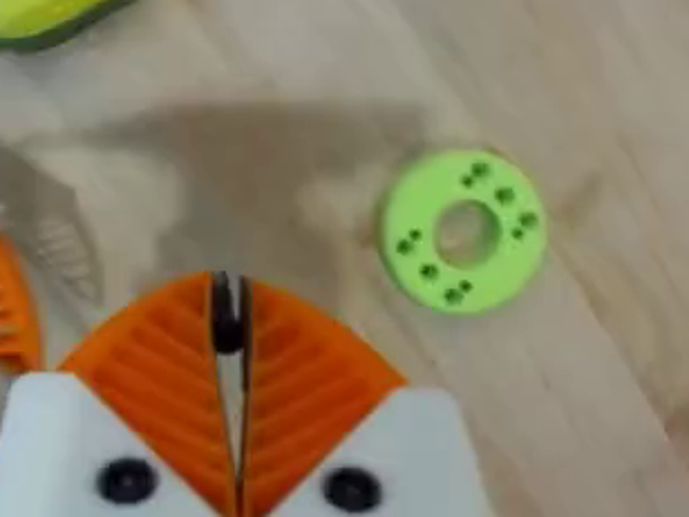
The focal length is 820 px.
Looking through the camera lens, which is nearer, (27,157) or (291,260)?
(27,157)

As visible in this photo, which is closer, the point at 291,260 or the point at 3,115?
the point at 3,115

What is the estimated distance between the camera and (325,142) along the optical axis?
1.474 feet

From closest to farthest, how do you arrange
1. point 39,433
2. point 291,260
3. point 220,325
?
point 39,433, point 220,325, point 291,260

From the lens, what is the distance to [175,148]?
0.43 meters

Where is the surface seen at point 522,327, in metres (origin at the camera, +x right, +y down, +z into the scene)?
(0.101, 0.040, 0.492)

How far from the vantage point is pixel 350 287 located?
0.47m

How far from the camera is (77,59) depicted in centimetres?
41.4

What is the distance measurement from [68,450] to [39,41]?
12.25 inches

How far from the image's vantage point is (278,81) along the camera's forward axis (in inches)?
17.27

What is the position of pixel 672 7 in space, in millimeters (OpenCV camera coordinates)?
(176, -137, 478)

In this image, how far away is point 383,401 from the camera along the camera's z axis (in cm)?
16.1

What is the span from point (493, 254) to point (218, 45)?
185 millimetres

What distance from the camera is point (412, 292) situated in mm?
453

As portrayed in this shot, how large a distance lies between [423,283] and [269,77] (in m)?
0.14

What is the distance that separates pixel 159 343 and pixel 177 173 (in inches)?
10.93

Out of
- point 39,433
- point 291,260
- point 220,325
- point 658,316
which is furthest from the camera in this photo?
point 658,316

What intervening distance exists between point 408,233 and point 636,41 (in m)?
0.17

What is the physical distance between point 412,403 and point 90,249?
1.024 feet

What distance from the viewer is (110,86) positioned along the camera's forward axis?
420mm

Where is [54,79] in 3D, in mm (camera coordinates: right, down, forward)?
(-151, -94, 413)

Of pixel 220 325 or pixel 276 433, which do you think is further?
pixel 220 325

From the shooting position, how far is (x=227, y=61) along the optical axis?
1.414ft
